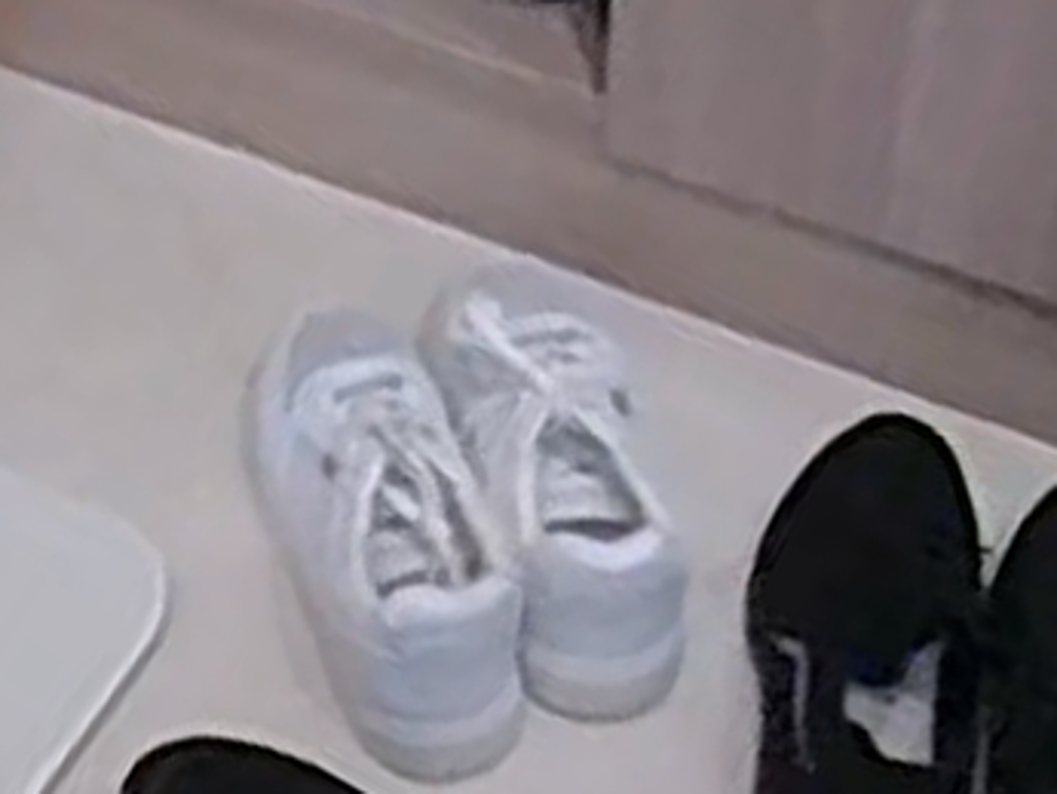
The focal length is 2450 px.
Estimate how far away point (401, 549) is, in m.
1.001
